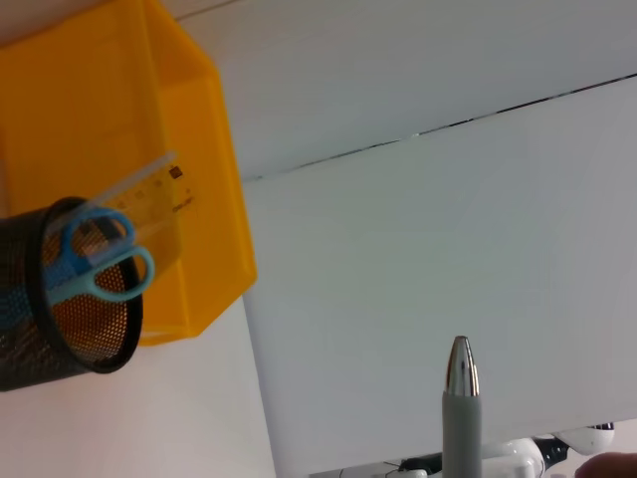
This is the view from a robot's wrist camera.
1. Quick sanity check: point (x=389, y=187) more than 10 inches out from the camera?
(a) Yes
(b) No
(a)
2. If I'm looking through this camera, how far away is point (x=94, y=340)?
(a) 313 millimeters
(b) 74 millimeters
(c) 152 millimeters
(a)
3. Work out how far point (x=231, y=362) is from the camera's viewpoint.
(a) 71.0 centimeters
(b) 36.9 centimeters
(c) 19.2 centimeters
(a)
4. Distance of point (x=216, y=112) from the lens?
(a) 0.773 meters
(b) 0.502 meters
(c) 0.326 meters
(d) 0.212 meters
(b)
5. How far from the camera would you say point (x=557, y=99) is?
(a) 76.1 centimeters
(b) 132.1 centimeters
(a)
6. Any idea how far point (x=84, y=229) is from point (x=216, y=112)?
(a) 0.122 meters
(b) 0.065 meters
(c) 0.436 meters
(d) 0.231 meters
(d)
